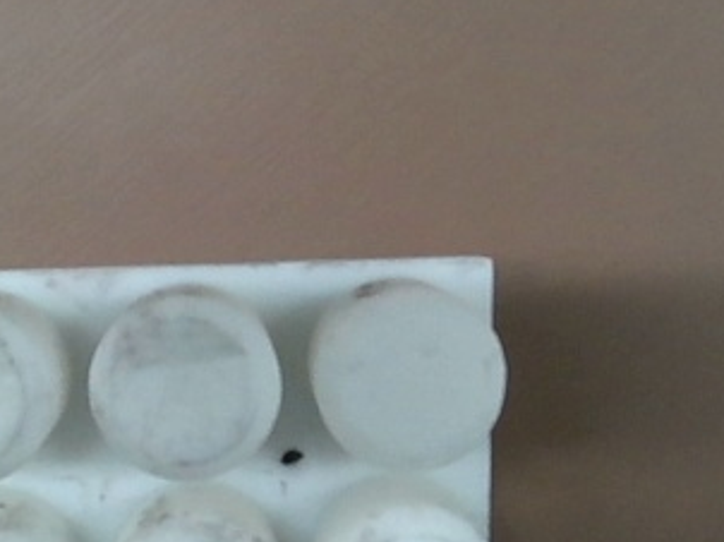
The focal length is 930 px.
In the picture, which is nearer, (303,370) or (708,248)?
(303,370)

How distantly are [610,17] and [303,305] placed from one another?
0.07m

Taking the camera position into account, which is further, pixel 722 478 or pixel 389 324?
pixel 722 478

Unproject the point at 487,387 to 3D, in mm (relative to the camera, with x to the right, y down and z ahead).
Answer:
(15, 14, 117)

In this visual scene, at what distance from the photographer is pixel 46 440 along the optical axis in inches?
4.89

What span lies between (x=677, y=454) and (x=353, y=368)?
0.08 m

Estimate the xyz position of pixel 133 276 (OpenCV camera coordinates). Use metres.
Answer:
(-0.031, 0.001, 0.124)

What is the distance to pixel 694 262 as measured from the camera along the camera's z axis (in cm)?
16.2

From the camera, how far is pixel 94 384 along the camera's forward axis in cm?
11.1

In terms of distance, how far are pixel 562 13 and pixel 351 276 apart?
0.203 feet

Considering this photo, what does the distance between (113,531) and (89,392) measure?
2.5cm

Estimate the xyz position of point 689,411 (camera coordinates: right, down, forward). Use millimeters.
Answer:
(55, 24, 164)

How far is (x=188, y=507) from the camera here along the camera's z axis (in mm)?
119

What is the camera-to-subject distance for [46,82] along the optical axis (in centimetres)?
14.9

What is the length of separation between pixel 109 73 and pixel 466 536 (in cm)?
9.2

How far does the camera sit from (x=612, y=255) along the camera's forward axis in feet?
0.53

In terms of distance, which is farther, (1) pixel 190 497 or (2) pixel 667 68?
(2) pixel 667 68

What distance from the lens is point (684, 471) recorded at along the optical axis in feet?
0.54

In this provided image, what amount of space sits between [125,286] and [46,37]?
0.170 feet

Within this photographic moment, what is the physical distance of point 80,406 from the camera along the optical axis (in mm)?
123

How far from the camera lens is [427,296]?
0.12 meters
